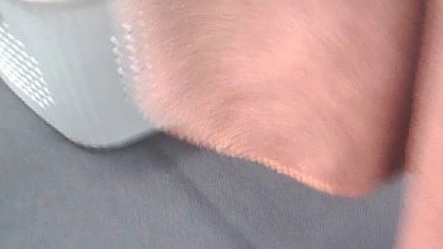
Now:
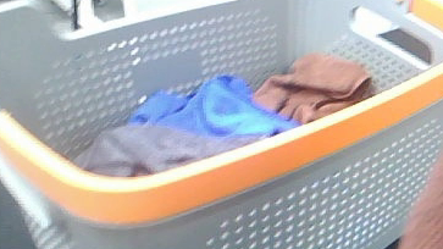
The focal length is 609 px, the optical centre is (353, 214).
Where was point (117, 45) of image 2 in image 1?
out of view
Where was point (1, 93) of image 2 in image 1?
out of view
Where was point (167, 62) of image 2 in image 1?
out of view
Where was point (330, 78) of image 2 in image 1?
out of view
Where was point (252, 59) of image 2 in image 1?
out of view
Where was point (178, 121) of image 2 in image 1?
out of view
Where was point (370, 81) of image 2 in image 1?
out of view
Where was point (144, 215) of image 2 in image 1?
out of view
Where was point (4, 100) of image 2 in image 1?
out of view
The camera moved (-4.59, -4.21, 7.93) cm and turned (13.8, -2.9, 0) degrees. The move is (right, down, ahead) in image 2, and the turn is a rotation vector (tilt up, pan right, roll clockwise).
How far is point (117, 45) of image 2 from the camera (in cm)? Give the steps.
In image 1: out of view, so can't triangulate
Depth by eye ≈ 52.2 cm
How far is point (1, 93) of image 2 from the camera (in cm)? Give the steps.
In image 1: out of view, so can't triangulate
Depth by eye ≈ 46.4 cm
